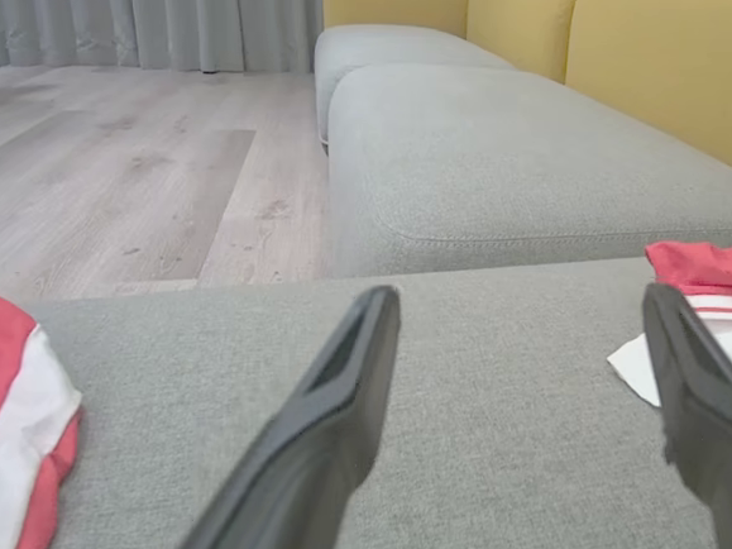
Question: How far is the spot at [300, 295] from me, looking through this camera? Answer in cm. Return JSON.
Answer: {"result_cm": 41.2}

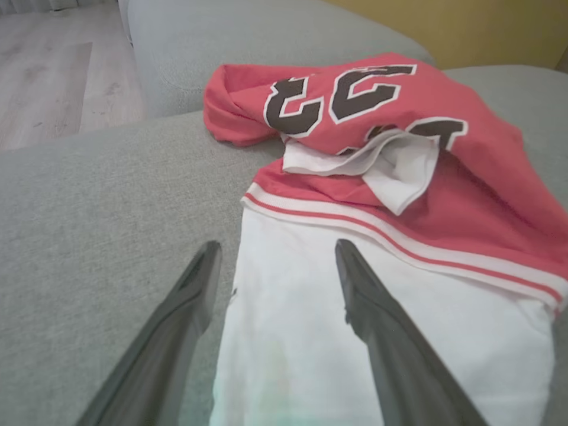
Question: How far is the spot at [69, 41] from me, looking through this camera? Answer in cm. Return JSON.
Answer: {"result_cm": 171.2}

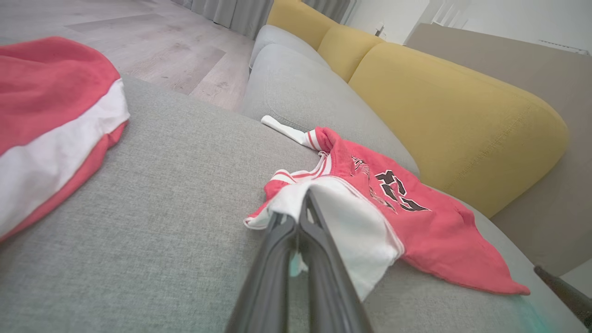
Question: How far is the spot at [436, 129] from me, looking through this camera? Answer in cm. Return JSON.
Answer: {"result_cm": 76.1}

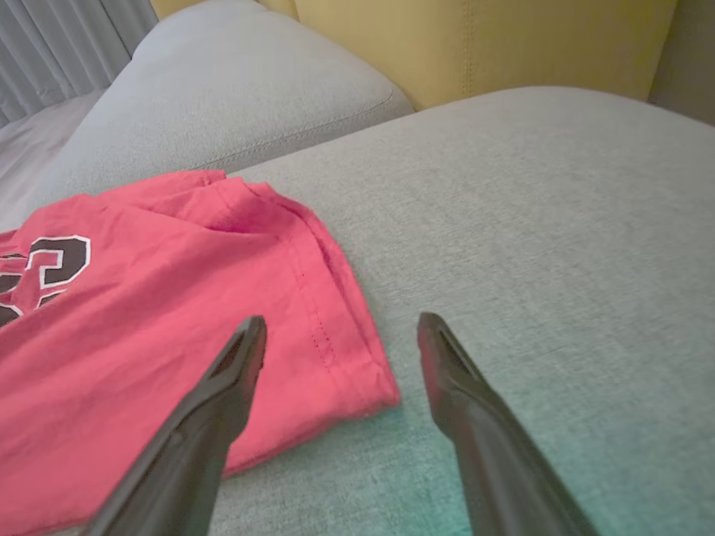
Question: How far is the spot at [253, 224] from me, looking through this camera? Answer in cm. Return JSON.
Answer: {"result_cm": 20.1}

